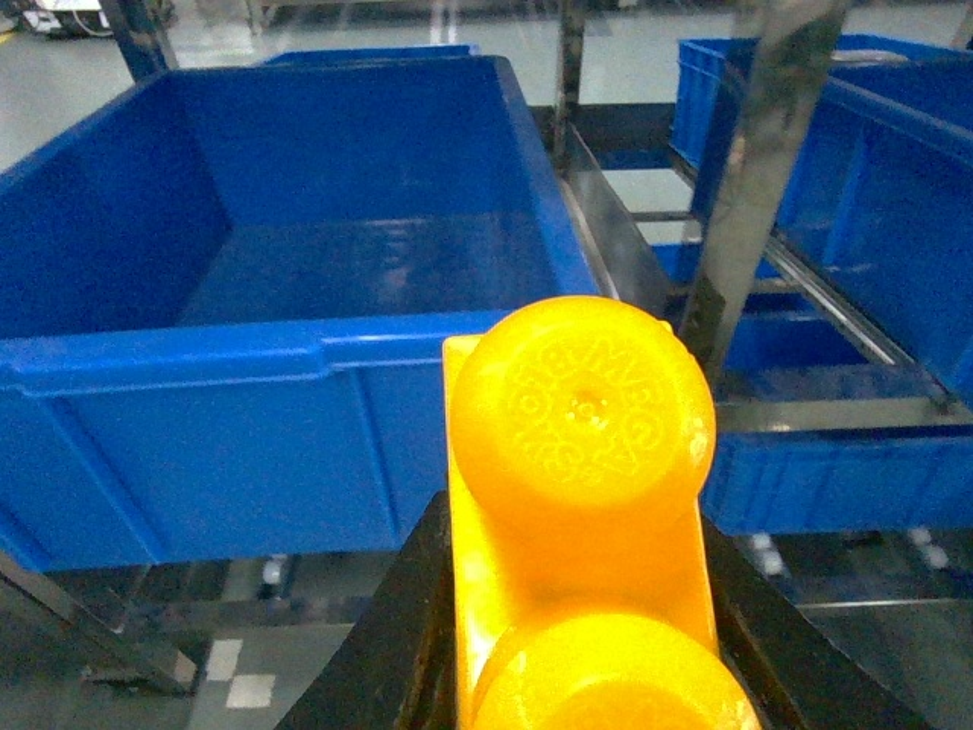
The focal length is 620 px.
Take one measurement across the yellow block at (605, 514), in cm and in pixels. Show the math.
Physical size ≈ 3.0 cm
Edges: (451, 520), (699, 511)
Size in pixels = √((699 - 451)² + (520 - 511)²) = 248 px
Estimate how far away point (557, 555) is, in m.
0.067
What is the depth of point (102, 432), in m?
0.286
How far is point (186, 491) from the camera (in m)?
0.317
